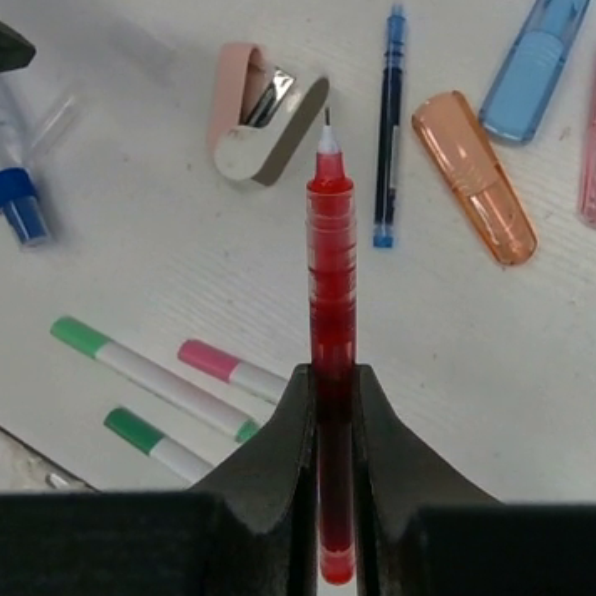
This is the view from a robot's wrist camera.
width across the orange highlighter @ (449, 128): 1 inch
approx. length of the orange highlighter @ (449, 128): 3 inches
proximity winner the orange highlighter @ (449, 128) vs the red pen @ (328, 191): The red pen
